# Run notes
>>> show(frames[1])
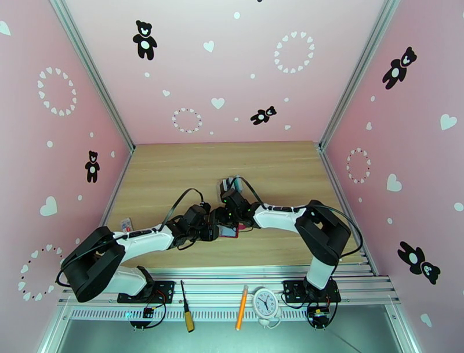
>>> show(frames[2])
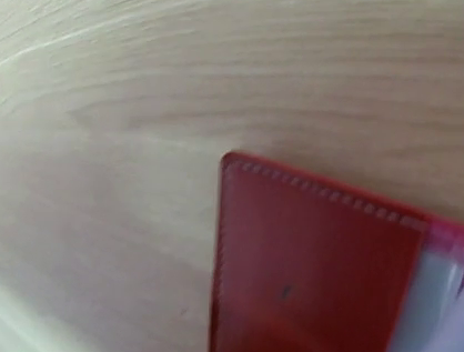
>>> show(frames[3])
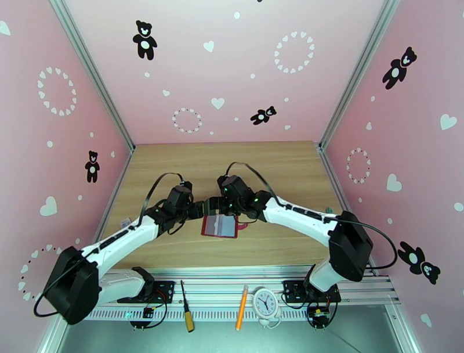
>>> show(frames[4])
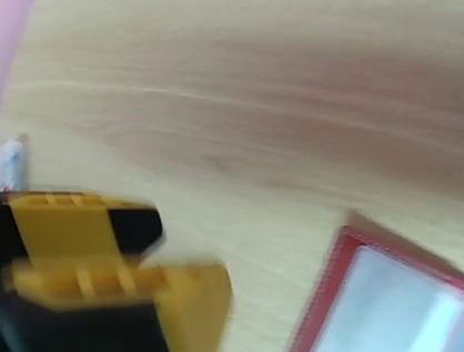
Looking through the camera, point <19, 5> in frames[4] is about 52.6 cm away.
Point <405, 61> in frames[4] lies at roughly 22.4 cm from the camera.
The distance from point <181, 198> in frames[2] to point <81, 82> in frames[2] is 8.1 cm.
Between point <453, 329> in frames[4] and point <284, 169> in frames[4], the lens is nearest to point <453, 329> in frames[4].
